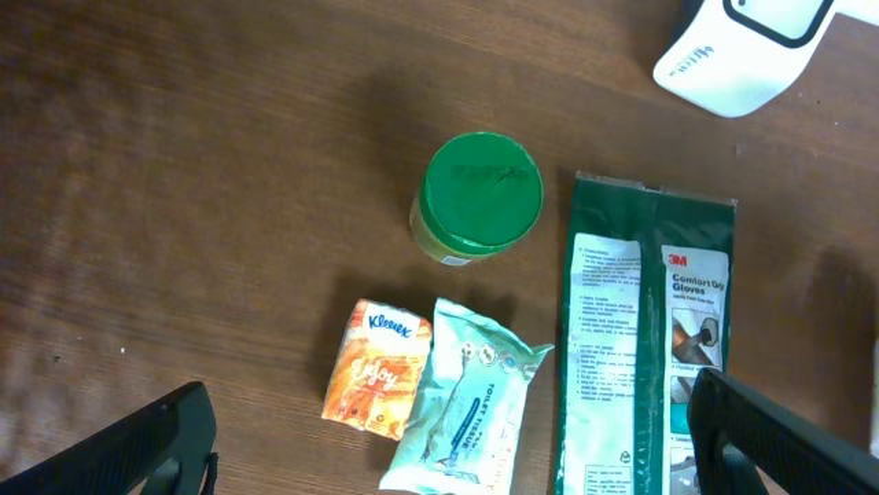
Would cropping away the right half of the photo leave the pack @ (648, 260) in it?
No
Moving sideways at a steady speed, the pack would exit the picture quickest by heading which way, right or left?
Right
